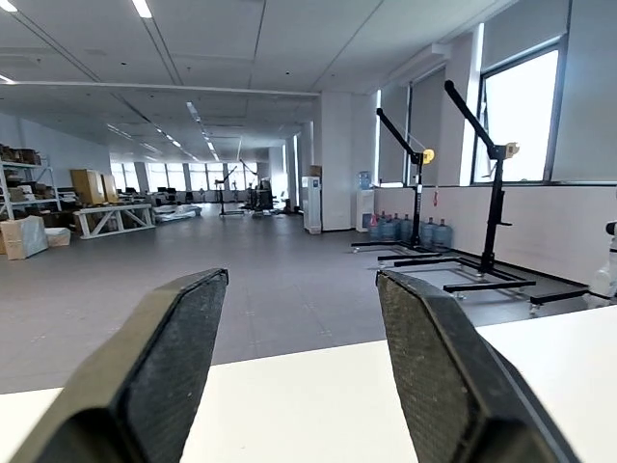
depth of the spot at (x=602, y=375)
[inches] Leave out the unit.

15.8

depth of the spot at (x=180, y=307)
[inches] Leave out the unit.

2.7

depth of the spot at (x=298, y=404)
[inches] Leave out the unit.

14.4

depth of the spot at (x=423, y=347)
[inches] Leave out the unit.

2.7

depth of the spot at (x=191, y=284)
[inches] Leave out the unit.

3.0

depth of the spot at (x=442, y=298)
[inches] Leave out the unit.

2.8

